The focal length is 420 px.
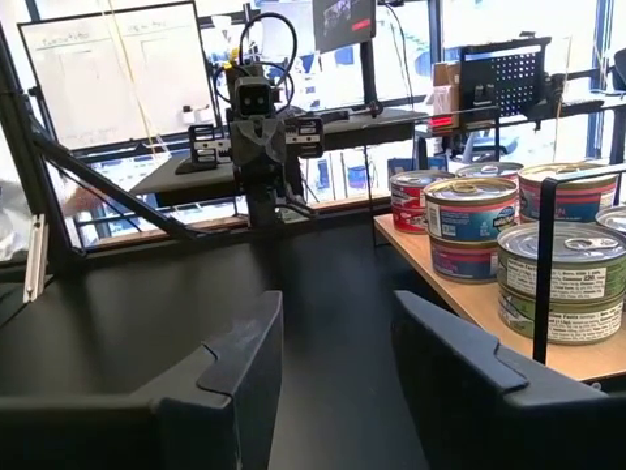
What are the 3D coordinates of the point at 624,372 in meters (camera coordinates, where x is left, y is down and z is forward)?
(-0.198, 0.088, 0.274)

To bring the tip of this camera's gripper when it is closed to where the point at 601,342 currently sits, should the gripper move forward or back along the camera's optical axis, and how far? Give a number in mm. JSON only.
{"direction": "forward", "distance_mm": 191}

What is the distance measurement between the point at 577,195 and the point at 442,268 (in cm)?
13.0

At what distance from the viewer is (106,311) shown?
536 millimetres

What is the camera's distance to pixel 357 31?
1016mm

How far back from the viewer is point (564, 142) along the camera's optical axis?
97.07 inches

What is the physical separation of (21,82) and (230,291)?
45.2 centimetres

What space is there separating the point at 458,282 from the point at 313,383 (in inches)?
6.61

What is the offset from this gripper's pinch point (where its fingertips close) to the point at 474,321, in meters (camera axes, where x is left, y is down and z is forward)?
(-0.123, 0.051, 0.235)

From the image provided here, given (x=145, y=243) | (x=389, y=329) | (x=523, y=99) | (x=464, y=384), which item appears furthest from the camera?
(x=523, y=99)

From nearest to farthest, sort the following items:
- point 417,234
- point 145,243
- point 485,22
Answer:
point 417,234 < point 145,243 < point 485,22

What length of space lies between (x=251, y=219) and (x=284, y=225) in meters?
0.060

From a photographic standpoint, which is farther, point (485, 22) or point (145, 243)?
point (485, 22)

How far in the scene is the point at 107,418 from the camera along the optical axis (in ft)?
0.113

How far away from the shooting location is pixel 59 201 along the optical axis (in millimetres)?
672

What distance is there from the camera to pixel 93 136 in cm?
184.2

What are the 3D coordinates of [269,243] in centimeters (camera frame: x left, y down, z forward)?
(7.2, 1.4, 69.4)

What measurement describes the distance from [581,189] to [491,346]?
346mm

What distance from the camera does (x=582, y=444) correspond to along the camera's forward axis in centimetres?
4.5

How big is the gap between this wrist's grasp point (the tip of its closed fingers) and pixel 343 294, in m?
0.394

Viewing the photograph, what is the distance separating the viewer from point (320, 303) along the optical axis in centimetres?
48.6

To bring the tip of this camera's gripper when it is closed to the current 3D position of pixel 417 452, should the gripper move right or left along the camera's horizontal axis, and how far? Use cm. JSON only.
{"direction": "right", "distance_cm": 6.3}

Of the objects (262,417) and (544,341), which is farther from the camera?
(544,341)

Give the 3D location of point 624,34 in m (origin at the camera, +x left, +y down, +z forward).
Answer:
(-1.936, -1.248, 2.680)

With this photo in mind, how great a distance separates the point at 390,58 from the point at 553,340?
246.5 centimetres

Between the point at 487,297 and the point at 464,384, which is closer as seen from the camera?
the point at 464,384

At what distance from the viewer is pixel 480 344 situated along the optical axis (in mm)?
75
